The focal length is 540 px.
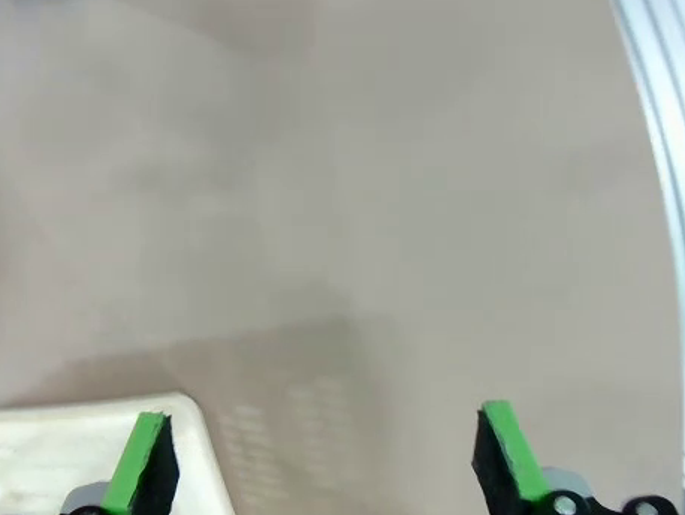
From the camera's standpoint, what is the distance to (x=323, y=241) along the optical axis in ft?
1.110

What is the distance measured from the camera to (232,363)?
1.188ft

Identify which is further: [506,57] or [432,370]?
[432,370]

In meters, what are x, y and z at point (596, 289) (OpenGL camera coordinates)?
(0.162, -0.020, -0.321)

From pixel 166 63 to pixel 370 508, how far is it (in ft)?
1.121

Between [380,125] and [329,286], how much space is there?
0.346 feet

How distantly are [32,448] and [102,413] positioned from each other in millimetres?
62

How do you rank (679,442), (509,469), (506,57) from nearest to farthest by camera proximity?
(509,469), (506,57), (679,442)

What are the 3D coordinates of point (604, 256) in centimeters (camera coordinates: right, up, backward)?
(16.6, 0.1, -31.6)

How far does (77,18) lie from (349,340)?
29.7cm

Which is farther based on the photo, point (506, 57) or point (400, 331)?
point (400, 331)

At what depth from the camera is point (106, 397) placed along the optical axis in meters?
0.384

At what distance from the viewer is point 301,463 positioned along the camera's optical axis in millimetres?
369

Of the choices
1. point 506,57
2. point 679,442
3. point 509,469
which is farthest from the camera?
point 679,442

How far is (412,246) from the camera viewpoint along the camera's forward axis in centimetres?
33.1

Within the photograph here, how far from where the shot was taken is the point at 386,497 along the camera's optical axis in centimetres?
36.6

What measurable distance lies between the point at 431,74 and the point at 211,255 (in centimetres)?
18.1

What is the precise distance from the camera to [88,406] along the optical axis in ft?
1.258

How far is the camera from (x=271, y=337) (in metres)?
0.355

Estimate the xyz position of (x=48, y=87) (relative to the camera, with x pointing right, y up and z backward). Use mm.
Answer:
(-213, 125, -344)

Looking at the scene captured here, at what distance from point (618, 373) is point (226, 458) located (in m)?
0.285

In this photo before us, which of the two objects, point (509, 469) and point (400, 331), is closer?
point (509, 469)

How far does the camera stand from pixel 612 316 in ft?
1.056
